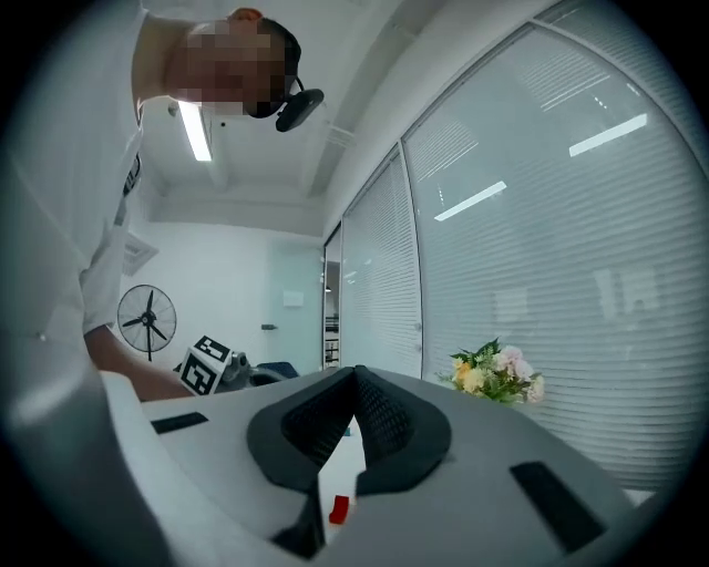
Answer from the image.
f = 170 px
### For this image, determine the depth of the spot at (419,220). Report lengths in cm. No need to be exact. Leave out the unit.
79

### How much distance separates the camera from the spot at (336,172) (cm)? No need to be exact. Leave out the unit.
235

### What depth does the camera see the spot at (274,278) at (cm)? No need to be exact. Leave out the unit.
228

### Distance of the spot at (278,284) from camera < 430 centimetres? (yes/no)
Yes.

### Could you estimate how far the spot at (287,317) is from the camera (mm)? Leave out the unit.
2263

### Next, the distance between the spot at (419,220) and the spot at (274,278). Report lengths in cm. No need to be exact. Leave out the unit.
213

